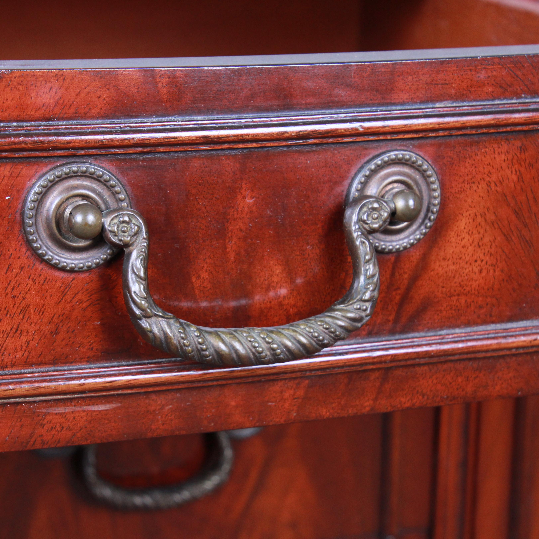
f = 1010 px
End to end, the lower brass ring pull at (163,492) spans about 2.5 in.
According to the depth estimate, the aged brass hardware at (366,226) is 11.8 in from the camera.
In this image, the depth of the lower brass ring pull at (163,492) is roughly 18.1 in.
